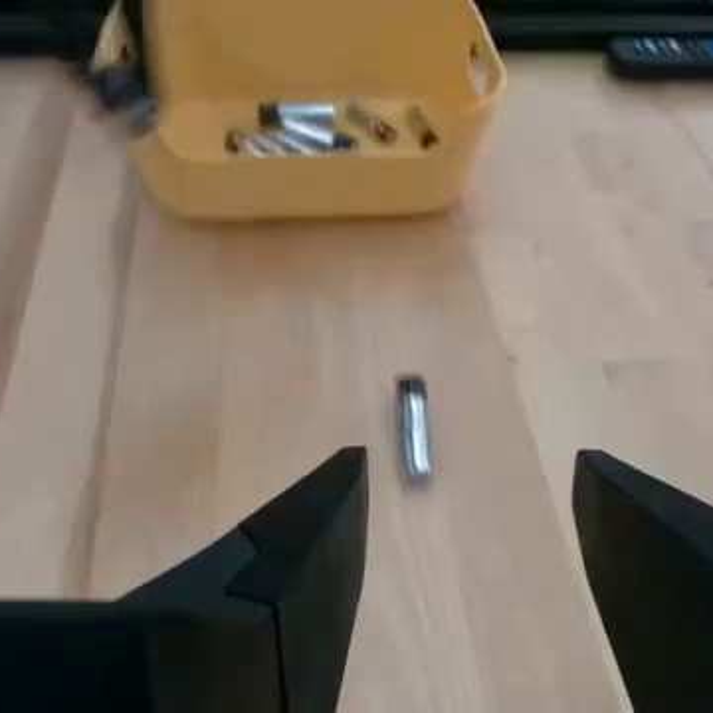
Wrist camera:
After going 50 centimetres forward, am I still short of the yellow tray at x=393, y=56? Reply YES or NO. NO
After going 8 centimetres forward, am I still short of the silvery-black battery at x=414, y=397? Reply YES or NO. YES
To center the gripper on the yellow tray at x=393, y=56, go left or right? left
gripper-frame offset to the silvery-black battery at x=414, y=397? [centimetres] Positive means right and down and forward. (-1.1, 6.6, 17.9)
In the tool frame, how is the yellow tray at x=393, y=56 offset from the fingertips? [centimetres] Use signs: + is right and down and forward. (-2.6, -9.7, 37.2)
